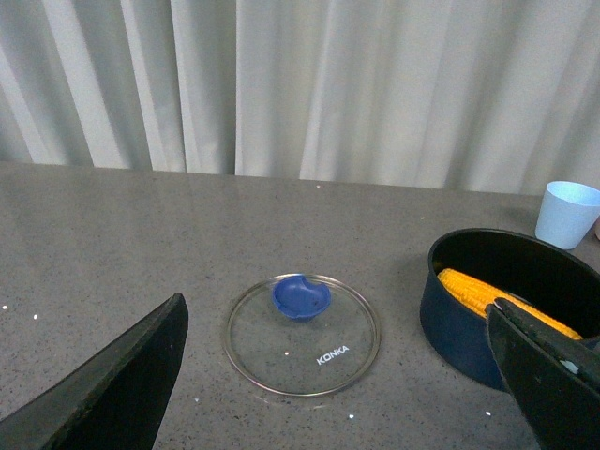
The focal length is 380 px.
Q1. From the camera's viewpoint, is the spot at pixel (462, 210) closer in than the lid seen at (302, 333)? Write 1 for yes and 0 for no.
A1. 0

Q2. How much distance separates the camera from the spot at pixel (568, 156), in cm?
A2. Around 69.4 cm

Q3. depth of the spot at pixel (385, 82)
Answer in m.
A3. Around 0.639 m

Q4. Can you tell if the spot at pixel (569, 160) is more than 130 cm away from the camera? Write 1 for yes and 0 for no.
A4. 0

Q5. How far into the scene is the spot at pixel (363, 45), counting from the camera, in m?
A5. Around 0.615 m

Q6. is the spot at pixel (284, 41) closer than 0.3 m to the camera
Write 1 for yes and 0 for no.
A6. 0

